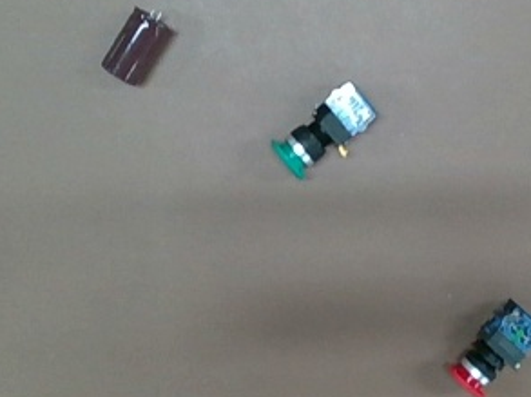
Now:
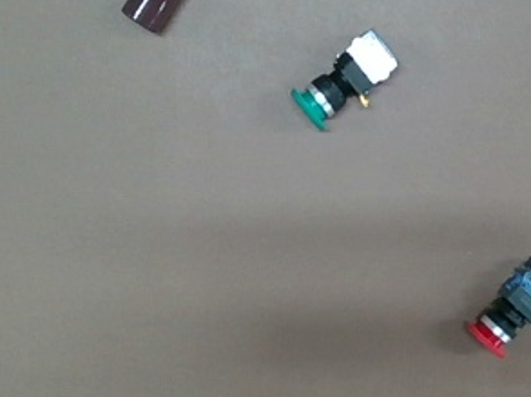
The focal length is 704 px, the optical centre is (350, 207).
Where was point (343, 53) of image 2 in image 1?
[321, 105]
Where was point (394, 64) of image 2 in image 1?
[372, 114]
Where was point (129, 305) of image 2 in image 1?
[114, 351]
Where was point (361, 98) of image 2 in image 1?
[340, 148]
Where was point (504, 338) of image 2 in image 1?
[483, 380]
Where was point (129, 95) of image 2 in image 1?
[110, 145]
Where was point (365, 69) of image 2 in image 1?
[343, 121]
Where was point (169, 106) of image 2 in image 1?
[150, 155]
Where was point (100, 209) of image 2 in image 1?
[83, 257]
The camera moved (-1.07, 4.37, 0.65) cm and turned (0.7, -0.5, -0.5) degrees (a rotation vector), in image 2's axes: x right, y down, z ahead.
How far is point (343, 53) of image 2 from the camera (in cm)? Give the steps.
Match in image 1: (321, 105)
Lens distortion: small
Corrected for the turn = (321, 105) rotated by (-0.7, 0.5, 0.5) degrees = (328, 114)
Shift in y = 114 - 53 = 61 px
Pixels from centre = 114 - 207 = -93 px
Depth = (focal length * move down - pixels from centre * move ahead) / shift = (704 * 4.37 - (-93) * 0.65) / 61 = (3076.48 - (-60.45)) / 61 = 3136.93 / 61 = 51.4 cm
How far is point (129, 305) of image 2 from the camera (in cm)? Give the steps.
Match in image 1: (114, 351)
Lens distortion: small
Corrected for the turn = (114, 351) rotated by (-0.7, 0.5, 0.5) degrees = (119, 358)
Shift in y = 358 - 305 = 53 px
Pixels from centre = 358 - 207 = 151 px
Depth = (focal length * move down - pixels from centre * move ahead) / shift = (704 * 4.37 - 151 * 0.65) / 53 = (3076.48 - 98.15) / 53 = 2978.33 / 53 = 56.2 cm
